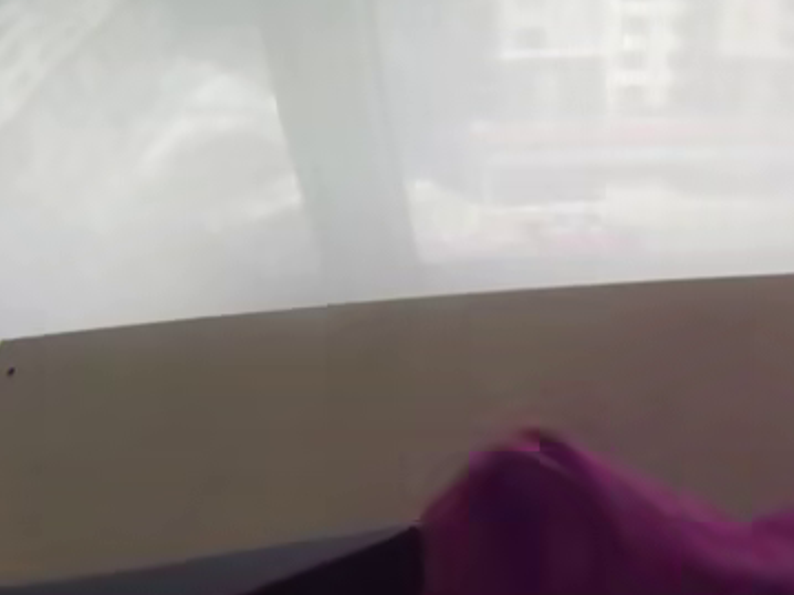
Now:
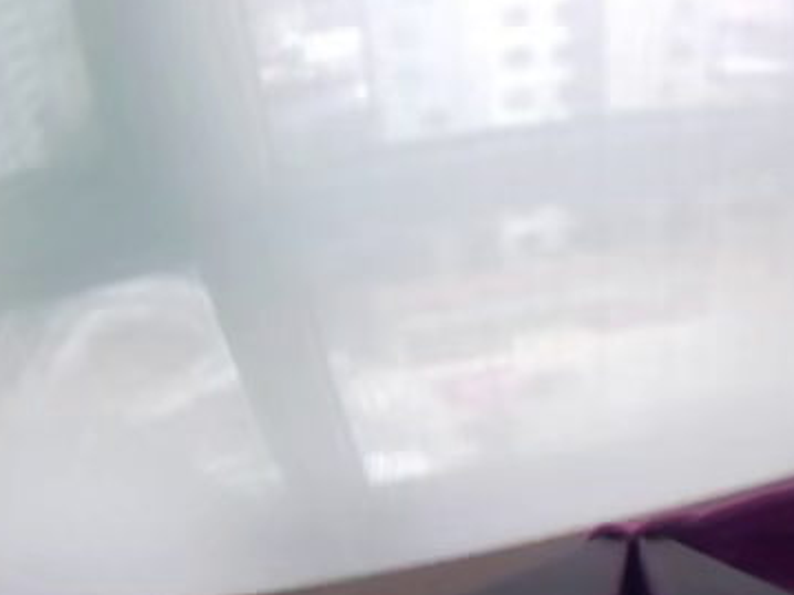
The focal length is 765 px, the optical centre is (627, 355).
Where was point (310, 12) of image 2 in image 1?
out of view
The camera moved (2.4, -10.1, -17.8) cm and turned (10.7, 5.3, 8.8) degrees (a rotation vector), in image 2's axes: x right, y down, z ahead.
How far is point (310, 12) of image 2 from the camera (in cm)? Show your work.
Same point in image 1: out of view, so can't triangulate
Depth by eye ≈ 47.1 cm
